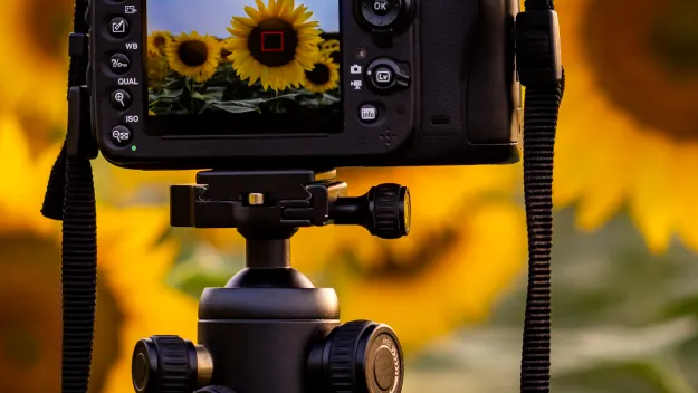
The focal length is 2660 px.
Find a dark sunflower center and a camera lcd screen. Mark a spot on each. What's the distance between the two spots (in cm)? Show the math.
Dark sunflower center: at (690, 35), depth ≈ 128.2 cm
Camera lcd screen: at (242, 59), depth ≈ 94.6 cm
Gap across the image ≈ 18.2 cm
Depth gap = 128.2 - 94.6 = 33.6 cm
Total distance = sqrt(gap across the image^2 + depth gap^2) = sqrt(18.2^2 + 33.6^2) = 38.2 cm
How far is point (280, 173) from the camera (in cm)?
95.8
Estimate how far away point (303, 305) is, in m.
0.965
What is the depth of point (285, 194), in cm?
95.8
